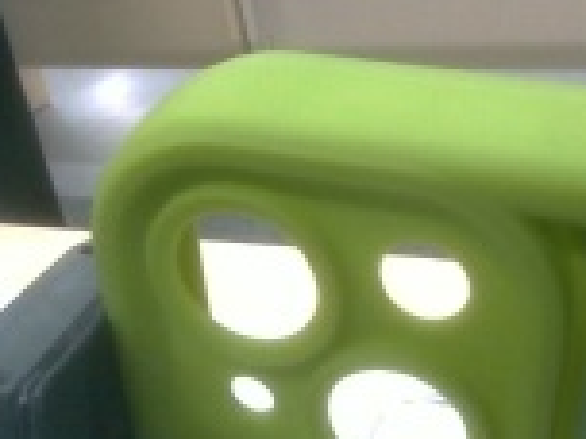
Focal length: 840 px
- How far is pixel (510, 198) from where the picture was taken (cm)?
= 6.2
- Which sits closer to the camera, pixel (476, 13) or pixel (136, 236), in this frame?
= pixel (136, 236)
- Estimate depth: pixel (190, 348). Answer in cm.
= 8.1
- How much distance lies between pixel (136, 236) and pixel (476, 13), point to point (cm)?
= 158.6
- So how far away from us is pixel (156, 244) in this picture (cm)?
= 7.7
